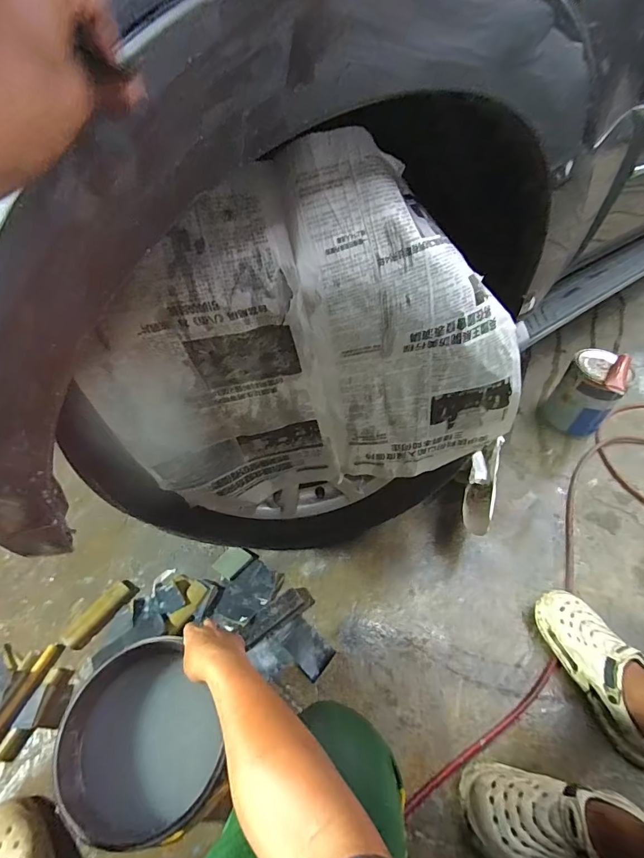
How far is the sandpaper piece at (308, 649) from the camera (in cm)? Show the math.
Endpoints: (287, 629), (325, 669)
True size: about 11.4 cm
Size in pixels = sqrt((325 - 287)^2 + (669 - 629)^2) = 55 px
Focal length: about 410 px
Distance = focal length * true size / size in pixels = 410 * 11.4 / 55 = 85.0 cm
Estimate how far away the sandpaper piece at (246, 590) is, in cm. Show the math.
Endpoints: (215, 623), (272, 569)
True size: about 17.4 cm
Size in pixels = sqrt((272 - 215)^2 + (623 - 569)^2) = 79 px
Distance = focal length * true size / size in pixels = 410 * 17.4 / 79 = 90.3 cm
